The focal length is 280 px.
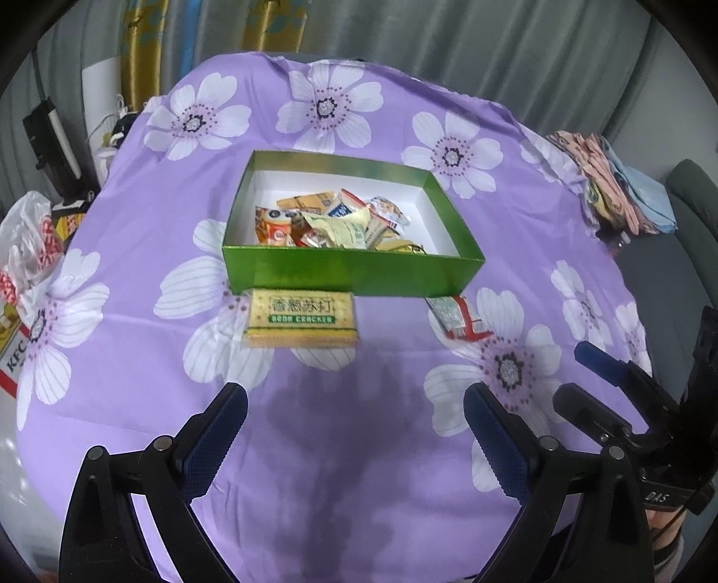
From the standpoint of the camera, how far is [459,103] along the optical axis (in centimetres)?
45.2

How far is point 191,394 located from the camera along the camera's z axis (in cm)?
19.9

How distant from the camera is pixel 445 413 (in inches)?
9.58

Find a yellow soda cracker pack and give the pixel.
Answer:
[300,321]

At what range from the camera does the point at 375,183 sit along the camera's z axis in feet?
1.307

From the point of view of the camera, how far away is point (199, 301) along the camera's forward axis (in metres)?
0.253

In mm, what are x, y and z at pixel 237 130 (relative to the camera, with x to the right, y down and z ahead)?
(-257, -380, 468)

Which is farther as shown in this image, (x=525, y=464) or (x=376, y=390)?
(x=376, y=390)

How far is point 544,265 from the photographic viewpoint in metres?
0.444

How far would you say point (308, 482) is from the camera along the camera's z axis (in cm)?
18.1

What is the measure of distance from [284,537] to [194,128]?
68.7cm

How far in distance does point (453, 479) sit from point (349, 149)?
1.994 feet

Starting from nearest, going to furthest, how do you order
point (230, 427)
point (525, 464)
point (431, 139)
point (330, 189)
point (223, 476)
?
point (525, 464) → point (230, 427) → point (223, 476) → point (330, 189) → point (431, 139)

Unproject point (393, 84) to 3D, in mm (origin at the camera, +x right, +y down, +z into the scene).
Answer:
(79, -479, 449)

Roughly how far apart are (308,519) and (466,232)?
34.0 centimetres

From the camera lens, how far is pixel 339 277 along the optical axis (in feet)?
0.891

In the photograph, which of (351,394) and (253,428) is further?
(351,394)

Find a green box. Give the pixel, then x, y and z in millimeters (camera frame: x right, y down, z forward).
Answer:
(354, 271), at (-2, -33, 267)

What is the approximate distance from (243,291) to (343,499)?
0.214m
